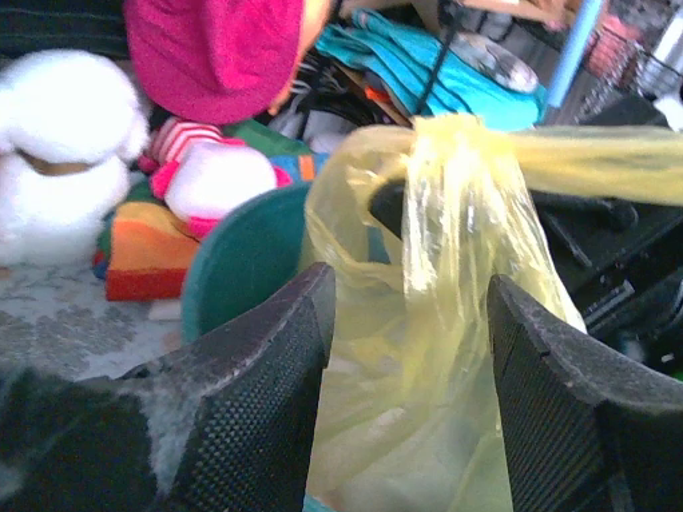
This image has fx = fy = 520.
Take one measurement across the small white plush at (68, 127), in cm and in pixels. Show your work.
Physical size ≈ 20.9 cm
Edge pixels: (68, 51), (68, 262)
Size in pixels = 262 − 51 = 211 px
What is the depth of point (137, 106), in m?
0.511
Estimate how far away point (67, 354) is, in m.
0.470
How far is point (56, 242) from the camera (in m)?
0.507
